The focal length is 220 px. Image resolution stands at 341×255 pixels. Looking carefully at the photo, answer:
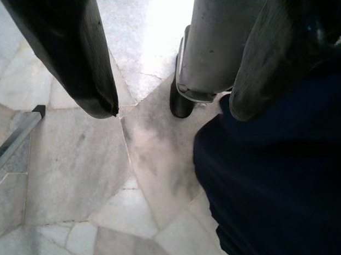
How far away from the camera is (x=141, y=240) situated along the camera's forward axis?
25.62 inches

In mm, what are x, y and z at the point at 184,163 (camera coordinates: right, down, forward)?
(39, 101, 627)

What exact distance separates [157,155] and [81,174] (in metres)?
0.224

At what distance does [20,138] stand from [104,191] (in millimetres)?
255

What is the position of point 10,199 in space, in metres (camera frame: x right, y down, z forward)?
(-0.473, 0.215, 0.657)

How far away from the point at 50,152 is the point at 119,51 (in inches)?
13.85

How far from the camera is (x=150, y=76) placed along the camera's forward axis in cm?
62.3

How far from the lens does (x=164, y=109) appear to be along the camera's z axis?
0.621 meters

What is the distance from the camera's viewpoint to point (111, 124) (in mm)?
618

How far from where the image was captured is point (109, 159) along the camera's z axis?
2.056 ft

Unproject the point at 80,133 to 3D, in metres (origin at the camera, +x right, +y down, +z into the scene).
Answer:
(-0.252, 0.018, 0.623)

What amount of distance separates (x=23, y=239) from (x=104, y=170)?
0.336 metres

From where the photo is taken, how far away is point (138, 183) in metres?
0.631

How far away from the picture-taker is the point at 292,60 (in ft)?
0.197

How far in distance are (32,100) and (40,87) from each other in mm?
44

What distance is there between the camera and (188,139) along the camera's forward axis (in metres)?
0.620

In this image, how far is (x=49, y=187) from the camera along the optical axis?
0.647 metres

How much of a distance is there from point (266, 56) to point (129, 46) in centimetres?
60.2
